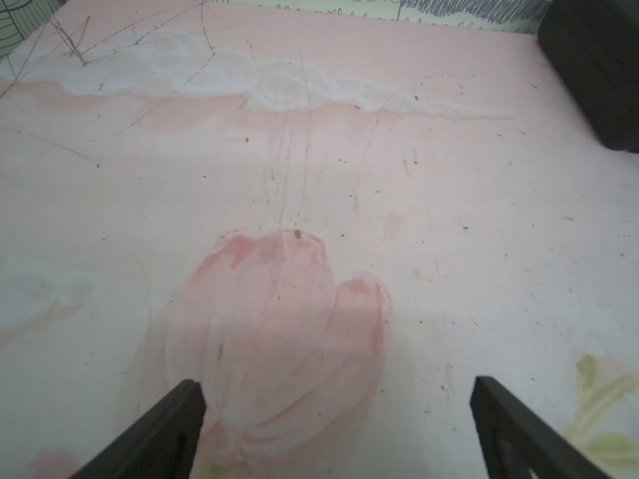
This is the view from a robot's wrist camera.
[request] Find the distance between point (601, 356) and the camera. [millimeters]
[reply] About 141 millimeters from the camera.
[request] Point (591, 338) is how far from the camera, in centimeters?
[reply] 15 centimeters from the camera.
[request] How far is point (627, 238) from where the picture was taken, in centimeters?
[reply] Estimated at 18 centimeters.
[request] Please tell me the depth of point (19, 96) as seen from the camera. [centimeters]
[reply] 24 centimeters or so.
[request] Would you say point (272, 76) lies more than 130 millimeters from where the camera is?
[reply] yep
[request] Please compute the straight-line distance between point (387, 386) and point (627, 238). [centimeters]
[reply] Estimated: 19 centimeters.
